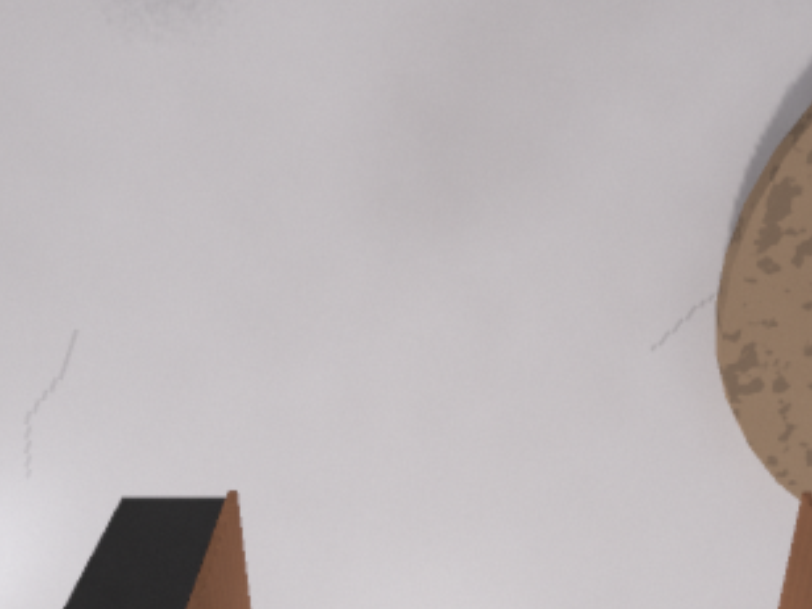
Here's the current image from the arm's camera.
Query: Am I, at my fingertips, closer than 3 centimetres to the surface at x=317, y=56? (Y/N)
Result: N
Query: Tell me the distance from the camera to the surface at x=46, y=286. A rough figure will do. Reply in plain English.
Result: Maybe 14 centimetres.
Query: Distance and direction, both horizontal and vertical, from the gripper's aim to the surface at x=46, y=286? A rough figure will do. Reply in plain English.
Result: 7 centimetres left and 2 centimetres up to line up with the surface at x=46, y=286.
